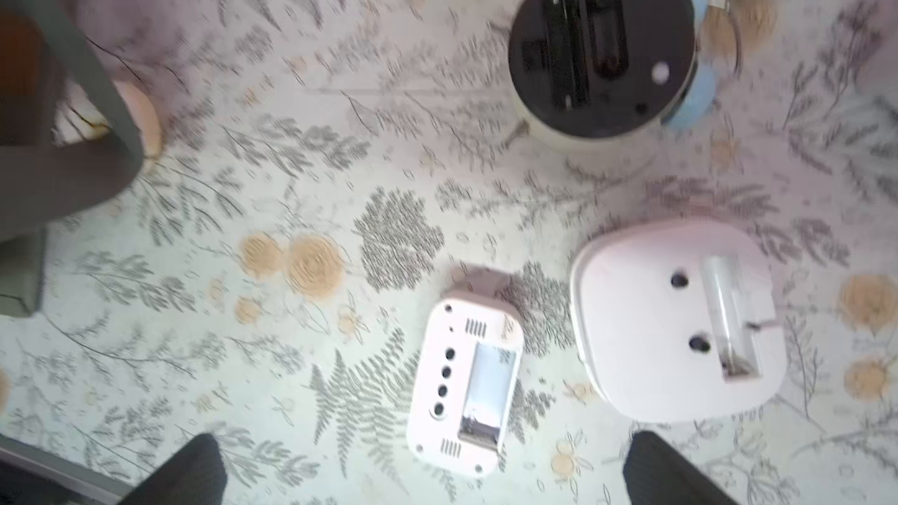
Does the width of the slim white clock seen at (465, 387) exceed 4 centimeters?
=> Yes
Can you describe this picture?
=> A view from above shows a slim white device, a rounded square white one and a round one with a black back on a pale surface printed with plants, with dark gripper tips at the bottom edge.
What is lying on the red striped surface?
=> The surface isn't red and striped but pale with a leaf and flower pattern, and several small devices lie on it.
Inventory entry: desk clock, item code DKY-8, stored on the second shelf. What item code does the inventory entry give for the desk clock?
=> The desk clock's item code is DKY-8.
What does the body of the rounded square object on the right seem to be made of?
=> Smooth white plastic
